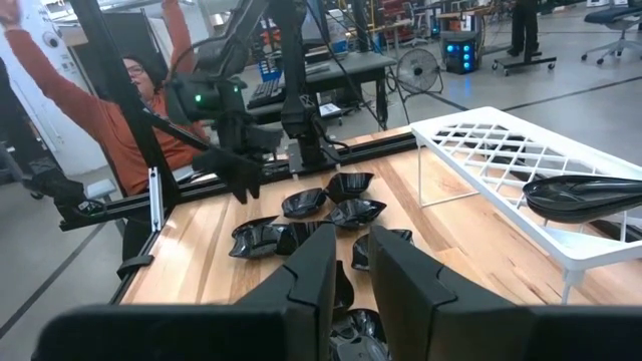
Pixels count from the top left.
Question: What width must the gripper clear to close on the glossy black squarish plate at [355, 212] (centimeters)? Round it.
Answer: 9

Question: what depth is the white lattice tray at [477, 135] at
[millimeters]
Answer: 441

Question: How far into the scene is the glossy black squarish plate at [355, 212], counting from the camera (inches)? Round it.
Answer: 22

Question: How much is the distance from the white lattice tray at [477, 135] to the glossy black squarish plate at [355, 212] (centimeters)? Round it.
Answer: 23

